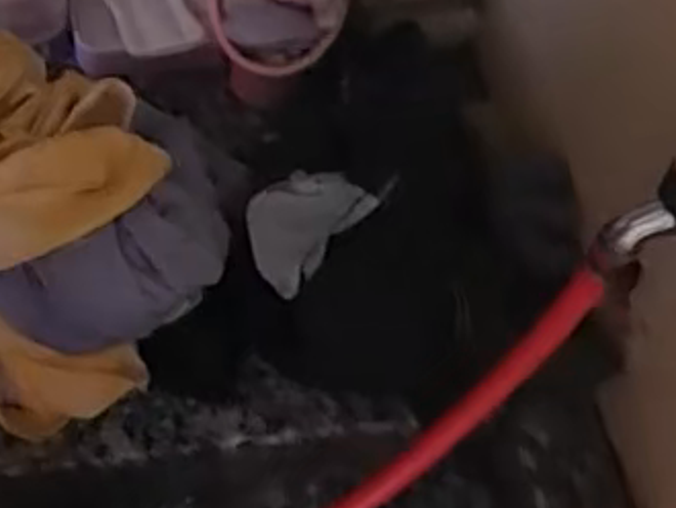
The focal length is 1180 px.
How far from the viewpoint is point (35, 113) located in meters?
0.653

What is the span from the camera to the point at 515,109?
955 millimetres

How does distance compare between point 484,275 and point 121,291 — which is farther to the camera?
point 484,275

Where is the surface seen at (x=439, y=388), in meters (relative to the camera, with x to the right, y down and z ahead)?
(0.063, 0.084, 0.756)

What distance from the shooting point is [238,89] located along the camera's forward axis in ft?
2.941

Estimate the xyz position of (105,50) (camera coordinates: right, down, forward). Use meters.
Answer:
(-0.179, -0.157, 0.891)

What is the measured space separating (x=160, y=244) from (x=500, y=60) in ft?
1.308

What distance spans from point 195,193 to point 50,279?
3.89 inches

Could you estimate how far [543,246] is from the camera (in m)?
0.777

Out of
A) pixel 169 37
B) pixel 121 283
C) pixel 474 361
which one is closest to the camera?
pixel 121 283

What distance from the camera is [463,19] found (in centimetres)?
92.5

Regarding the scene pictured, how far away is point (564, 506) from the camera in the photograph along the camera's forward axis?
2.598 ft

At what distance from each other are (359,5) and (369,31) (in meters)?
0.024

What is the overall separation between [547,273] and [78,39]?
15.52 inches

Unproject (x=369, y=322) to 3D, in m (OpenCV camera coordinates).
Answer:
(0.019, 0.042, 0.738)

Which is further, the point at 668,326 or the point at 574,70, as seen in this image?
the point at 574,70

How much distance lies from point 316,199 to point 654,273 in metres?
0.199

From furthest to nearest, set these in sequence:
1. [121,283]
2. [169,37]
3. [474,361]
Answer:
[169,37] → [474,361] → [121,283]

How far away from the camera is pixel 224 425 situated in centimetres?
77.2

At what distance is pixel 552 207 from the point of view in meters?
0.788

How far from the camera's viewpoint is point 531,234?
780mm

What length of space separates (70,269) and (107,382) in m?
0.088

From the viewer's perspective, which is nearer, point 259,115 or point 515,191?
point 515,191
